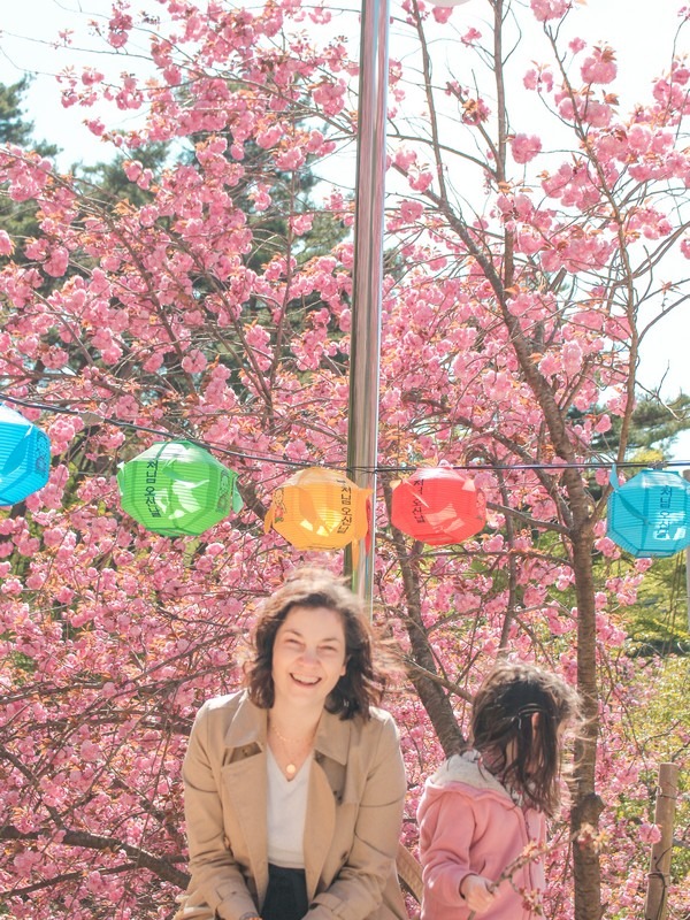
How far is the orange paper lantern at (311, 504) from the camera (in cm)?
389.5
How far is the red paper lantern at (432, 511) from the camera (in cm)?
411.9
